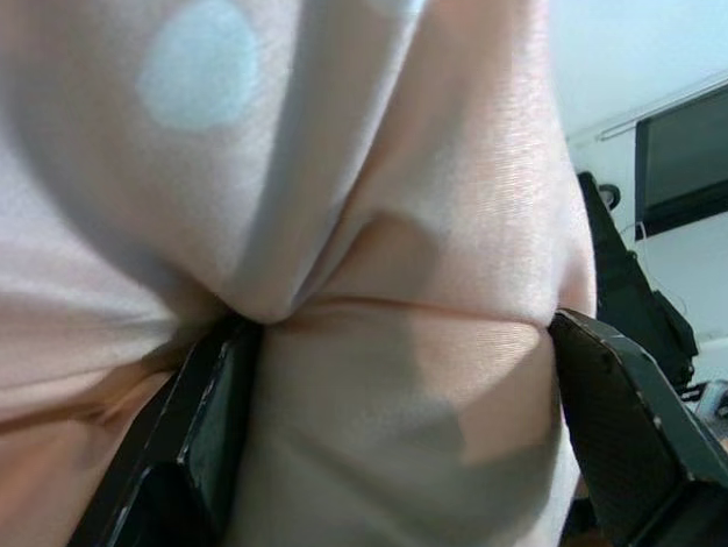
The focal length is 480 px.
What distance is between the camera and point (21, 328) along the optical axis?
0.071 m

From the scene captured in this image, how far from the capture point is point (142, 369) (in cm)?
8.8

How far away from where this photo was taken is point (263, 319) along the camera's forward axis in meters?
0.086

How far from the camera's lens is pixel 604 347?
8.4 centimetres

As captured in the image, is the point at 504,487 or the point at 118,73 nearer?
the point at 118,73

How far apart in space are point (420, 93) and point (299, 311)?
0.042m

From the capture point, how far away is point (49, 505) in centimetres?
7.0

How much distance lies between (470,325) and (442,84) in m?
0.040

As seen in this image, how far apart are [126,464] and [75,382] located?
2.4 cm

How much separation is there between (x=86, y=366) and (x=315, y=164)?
52 millimetres

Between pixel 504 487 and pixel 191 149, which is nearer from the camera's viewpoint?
pixel 191 149

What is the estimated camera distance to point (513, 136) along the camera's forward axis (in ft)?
0.233

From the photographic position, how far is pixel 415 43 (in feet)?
0.209

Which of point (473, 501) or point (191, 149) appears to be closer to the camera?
point (191, 149)

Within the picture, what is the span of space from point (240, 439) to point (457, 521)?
41 millimetres

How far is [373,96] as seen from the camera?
0.063 metres

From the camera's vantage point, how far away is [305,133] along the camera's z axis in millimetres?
65

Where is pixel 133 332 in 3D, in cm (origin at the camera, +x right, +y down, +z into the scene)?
(-3.9, 1.0, 8.1)

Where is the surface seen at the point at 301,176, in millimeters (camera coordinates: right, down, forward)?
(-9, -14, 68)

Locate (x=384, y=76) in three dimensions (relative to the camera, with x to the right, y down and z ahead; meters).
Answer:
(0.003, -0.026, 0.062)

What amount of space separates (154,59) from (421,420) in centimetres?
6.7
